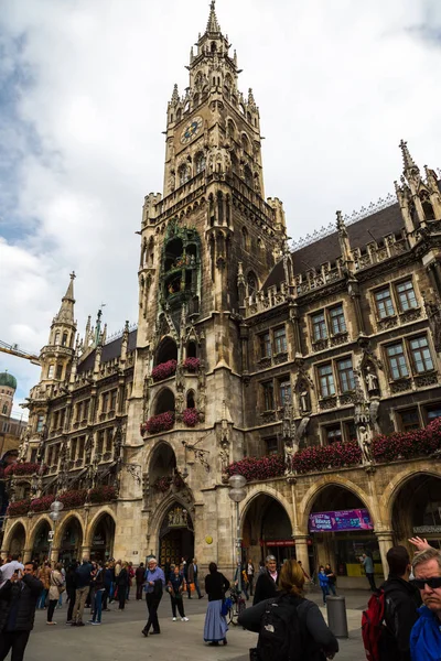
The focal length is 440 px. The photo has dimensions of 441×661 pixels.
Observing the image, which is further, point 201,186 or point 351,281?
point 201,186

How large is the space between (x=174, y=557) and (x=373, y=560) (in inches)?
466

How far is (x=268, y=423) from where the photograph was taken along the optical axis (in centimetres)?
2573

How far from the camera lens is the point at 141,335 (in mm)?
33625

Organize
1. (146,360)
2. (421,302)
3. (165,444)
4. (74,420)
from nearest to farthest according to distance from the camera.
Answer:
(421,302)
(165,444)
(146,360)
(74,420)

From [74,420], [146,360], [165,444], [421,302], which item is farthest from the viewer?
[74,420]

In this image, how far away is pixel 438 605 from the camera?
9.37 feet

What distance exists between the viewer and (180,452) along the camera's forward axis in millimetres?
25531

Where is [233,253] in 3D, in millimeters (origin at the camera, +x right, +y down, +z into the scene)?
(910, -5500, 31859)

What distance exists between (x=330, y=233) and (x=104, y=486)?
25.0 meters

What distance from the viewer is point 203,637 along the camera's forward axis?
10.4 m

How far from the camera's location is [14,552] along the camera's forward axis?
3925cm

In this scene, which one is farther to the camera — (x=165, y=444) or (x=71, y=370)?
(x=71, y=370)

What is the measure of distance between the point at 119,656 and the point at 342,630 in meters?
4.95

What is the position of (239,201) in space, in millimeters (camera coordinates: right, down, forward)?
(1513, -10160, 34812)

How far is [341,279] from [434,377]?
7.71m

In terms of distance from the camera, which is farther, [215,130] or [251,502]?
[215,130]

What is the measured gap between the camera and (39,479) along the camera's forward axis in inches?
1524

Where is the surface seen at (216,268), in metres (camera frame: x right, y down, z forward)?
(-0.26, -4.24, 30.19)

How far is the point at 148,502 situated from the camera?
88.2 feet

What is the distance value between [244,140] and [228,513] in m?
33.7

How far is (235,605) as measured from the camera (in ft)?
47.6

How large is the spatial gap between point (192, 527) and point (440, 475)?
14.2m
